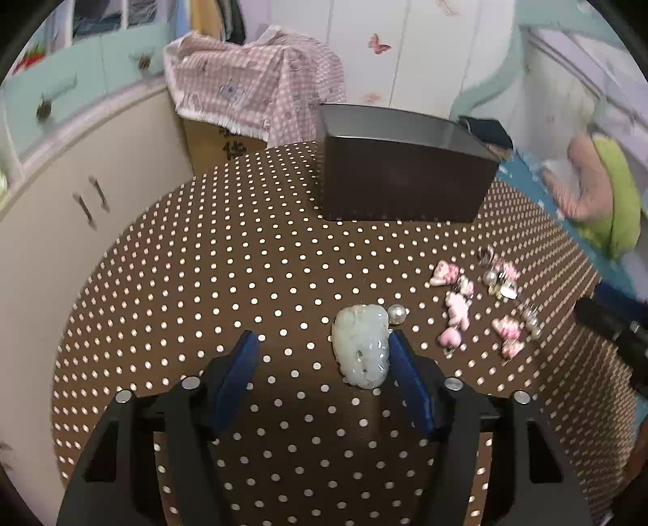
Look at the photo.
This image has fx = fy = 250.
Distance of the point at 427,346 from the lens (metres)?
0.130 metres or so.
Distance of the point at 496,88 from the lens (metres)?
0.915 metres or so.
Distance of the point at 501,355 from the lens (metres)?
0.124 metres or so.
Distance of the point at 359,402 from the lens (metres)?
0.110 metres or so.
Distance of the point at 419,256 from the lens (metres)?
0.172 metres or so.
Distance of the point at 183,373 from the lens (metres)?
0.111 metres or so.
